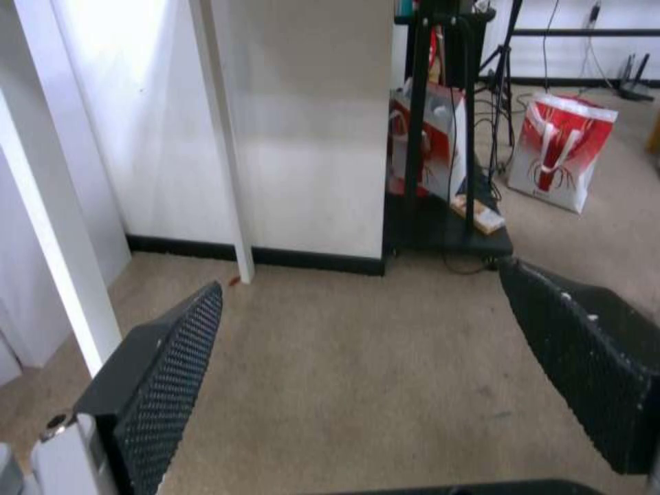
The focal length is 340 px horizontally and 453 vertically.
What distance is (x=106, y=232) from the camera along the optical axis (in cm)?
107.0

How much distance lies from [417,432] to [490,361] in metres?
0.28

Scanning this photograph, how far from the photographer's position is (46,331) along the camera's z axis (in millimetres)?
879

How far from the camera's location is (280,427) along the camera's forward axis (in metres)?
0.76

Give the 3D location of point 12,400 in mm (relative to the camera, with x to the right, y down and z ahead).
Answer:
(-790, 268, 811)

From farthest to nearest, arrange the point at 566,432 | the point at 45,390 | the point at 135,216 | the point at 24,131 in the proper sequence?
the point at 135,216, the point at 45,390, the point at 566,432, the point at 24,131

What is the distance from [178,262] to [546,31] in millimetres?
2794

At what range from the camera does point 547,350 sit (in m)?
0.09

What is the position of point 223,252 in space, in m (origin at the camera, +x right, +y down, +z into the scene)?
(-0.378, -0.004, 1.166)

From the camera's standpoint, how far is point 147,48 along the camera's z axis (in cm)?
89.7

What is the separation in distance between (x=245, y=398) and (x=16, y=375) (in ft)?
2.02

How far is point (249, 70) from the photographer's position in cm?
88.5

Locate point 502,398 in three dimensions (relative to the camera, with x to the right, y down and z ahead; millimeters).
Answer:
(413, 261, 809)

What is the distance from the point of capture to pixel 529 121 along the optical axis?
4.585ft

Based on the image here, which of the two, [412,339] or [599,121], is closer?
[412,339]

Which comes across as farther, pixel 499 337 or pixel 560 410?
pixel 499 337

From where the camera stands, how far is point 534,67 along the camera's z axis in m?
2.68

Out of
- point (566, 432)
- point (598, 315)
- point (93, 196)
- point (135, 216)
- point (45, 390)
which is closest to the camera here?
point (598, 315)

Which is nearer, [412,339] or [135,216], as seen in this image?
[412,339]

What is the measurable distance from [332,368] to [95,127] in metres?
0.91

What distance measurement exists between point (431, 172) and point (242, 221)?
0.67 metres

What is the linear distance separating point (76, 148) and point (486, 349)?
1.23 m

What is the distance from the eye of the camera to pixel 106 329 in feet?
1.75
